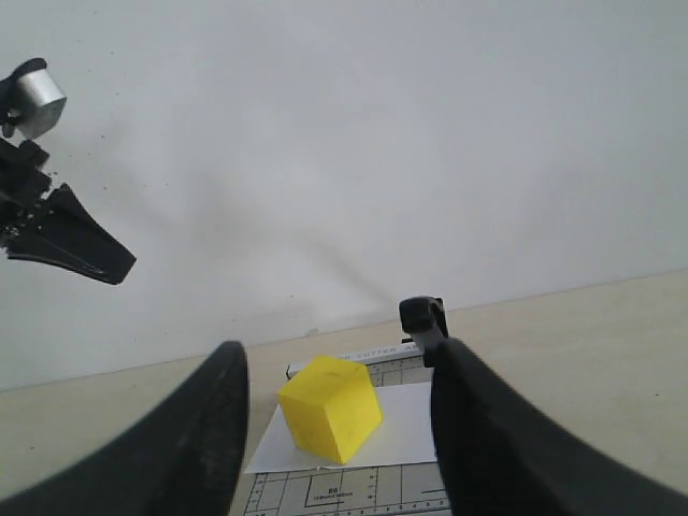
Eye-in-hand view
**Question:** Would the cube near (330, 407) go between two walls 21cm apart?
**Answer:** yes

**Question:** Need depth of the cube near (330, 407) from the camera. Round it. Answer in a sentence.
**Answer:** From where the picture was taken, the cube near (330, 407) is about 44cm away.

